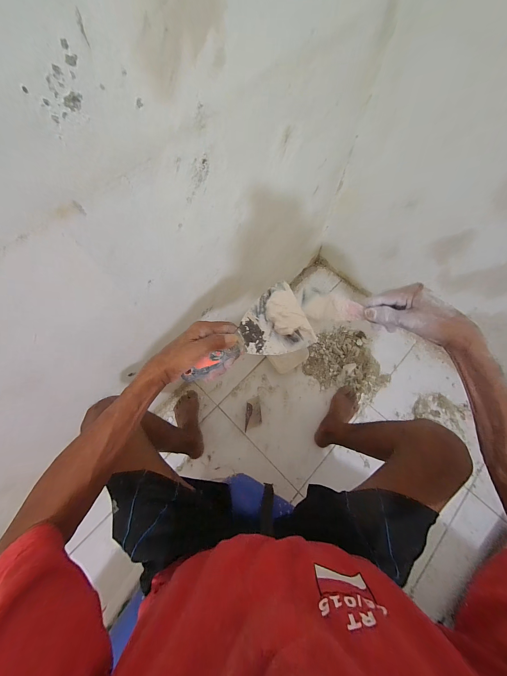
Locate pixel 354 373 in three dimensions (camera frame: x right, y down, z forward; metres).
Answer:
(0.396, 0.138, 0.936)

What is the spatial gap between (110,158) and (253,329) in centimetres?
27.1

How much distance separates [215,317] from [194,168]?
0.440m

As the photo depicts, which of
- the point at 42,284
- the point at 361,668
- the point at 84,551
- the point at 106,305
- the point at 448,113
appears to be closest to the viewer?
the point at 361,668

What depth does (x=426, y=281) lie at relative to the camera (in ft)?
2.737

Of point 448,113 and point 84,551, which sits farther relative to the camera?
point 84,551

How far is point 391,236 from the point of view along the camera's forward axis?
2.720ft

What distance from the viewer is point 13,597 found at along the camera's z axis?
0.653ft

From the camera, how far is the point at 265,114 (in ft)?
1.331

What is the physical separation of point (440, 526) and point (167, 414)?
100.2 cm

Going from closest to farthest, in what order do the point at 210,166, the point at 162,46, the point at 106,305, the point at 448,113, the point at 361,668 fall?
the point at 361,668 → the point at 162,46 → the point at 210,166 → the point at 106,305 → the point at 448,113

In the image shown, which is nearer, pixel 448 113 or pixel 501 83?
pixel 501 83

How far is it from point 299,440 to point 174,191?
83.3 cm

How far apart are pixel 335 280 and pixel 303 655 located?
3.644 ft

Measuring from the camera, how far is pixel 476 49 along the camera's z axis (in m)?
0.480

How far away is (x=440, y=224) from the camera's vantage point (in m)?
0.692

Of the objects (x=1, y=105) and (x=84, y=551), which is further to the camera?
(x=84, y=551)

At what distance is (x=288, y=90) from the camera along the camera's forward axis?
0.412 m

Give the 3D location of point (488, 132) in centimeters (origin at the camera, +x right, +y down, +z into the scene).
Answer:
(51.5, -45.0, 52.5)

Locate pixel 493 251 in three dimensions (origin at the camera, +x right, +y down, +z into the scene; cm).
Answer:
(64.8, -23.5, 64.7)

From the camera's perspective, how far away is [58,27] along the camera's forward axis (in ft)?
0.653

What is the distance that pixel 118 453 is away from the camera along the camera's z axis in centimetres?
31.7

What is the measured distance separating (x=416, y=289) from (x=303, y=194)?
509mm
